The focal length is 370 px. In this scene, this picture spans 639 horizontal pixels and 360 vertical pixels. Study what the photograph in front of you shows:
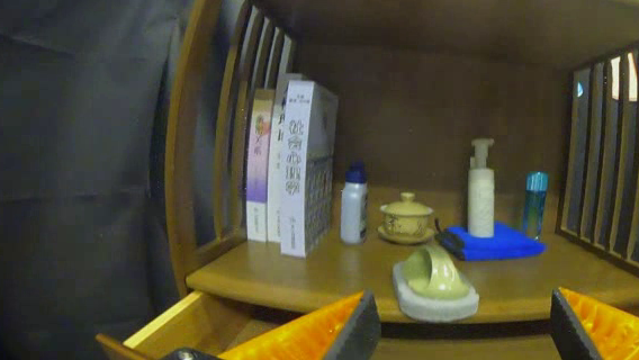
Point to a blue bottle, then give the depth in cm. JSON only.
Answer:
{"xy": [533, 203], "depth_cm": 51.5}

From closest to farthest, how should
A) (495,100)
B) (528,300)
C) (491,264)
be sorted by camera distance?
(528,300) < (491,264) < (495,100)

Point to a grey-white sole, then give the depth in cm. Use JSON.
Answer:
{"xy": [438, 311], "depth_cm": 30.4}

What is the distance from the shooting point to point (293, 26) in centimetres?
55.1

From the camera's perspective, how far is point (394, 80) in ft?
2.082

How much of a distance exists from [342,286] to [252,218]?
192 millimetres

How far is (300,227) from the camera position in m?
0.472

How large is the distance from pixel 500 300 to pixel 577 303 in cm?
25.5

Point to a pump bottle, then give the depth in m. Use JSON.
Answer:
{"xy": [480, 188], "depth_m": 0.537}

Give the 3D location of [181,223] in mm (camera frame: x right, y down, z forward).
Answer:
(-152, 54, 375)

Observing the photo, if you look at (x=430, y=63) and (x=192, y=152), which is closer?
(x=192, y=152)

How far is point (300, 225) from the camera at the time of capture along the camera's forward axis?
471 millimetres

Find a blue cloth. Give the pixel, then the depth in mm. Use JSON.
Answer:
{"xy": [493, 243], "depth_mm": 478}

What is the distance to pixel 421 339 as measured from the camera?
453 millimetres

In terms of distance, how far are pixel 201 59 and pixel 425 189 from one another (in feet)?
1.503

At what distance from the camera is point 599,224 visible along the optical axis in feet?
1.457

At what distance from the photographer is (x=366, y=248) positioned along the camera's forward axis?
531mm

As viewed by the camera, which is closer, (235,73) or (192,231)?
(192,231)

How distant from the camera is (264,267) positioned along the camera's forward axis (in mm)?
442

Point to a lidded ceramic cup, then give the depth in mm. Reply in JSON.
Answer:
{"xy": [406, 218], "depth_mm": 529}

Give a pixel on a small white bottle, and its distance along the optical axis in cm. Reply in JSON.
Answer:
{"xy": [353, 205], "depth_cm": 52.9}

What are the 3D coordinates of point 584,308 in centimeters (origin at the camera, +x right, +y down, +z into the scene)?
(9.3, 6.1, 10.6)

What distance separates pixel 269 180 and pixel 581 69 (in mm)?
575
